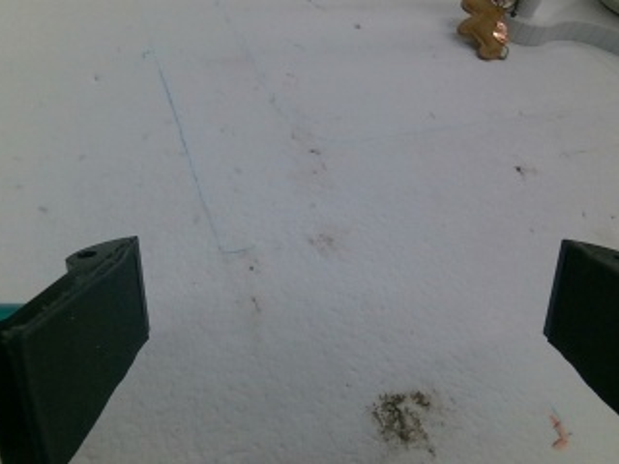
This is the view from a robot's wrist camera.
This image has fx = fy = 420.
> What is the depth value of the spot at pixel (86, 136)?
0.191 meters
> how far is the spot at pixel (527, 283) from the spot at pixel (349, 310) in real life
0.084 meters
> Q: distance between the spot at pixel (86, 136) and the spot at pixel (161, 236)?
0.069 meters
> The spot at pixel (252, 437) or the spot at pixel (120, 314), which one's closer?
the spot at pixel (120, 314)
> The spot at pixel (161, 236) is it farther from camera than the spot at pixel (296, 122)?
no
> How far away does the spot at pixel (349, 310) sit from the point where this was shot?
0.161 meters
